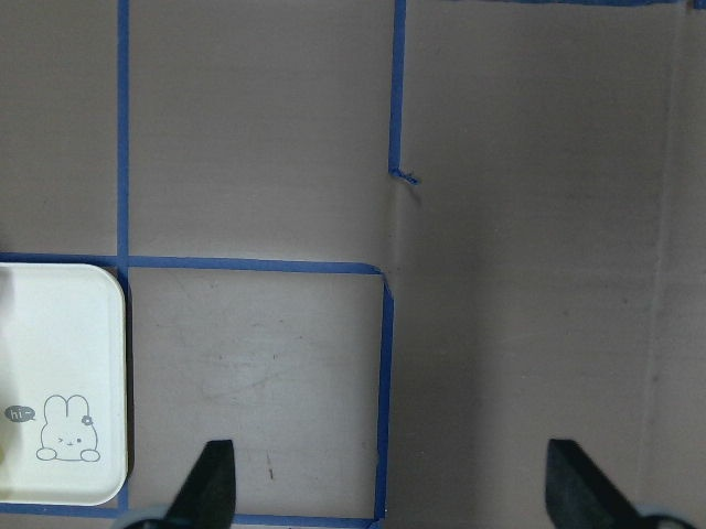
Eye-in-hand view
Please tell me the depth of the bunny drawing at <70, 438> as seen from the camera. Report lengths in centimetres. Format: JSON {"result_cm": 47.5}
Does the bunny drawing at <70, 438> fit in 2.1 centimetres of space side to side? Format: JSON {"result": false}
